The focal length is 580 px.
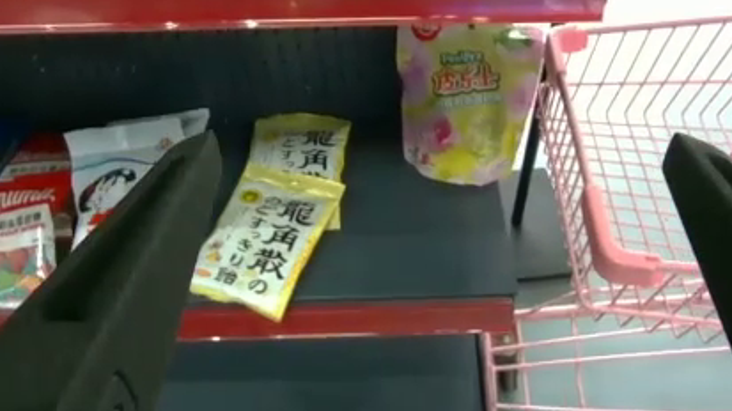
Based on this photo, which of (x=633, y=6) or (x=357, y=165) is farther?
(x=633, y=6)

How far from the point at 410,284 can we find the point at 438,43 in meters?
0.28

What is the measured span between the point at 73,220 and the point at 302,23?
49.7 centimetres

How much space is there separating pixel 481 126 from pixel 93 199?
0.47 m

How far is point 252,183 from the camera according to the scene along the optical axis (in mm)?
738

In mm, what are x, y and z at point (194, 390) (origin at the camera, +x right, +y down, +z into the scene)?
(-283, 306, 1003)

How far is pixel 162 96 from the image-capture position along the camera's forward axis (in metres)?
0.81

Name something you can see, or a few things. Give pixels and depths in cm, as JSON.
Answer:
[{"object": "yellow-green pouch", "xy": [468, 101], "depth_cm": 68.4}]

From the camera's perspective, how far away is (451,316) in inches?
26.04

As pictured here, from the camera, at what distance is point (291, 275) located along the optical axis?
0.65 meters

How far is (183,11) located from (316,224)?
377 millimetres

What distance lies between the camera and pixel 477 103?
684 millimetres

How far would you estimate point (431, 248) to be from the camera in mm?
693

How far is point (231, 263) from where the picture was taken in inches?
26.10

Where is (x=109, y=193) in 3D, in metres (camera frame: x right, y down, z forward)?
(-0.303, -0.014, 0.709)

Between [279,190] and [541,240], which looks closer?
[279,190]

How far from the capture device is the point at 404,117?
739 millimetres
